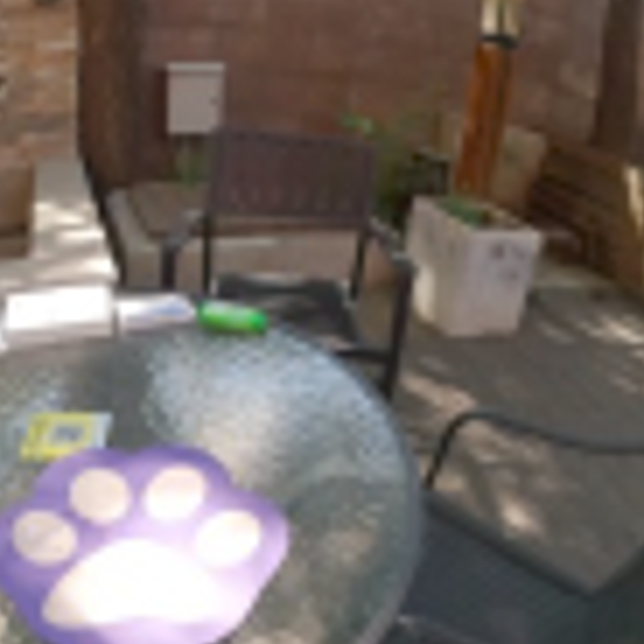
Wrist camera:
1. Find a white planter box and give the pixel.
(472, 255)
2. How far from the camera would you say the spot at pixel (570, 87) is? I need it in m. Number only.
4.36
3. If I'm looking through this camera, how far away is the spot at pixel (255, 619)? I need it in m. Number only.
0.44
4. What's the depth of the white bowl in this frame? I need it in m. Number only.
white bowl not visible
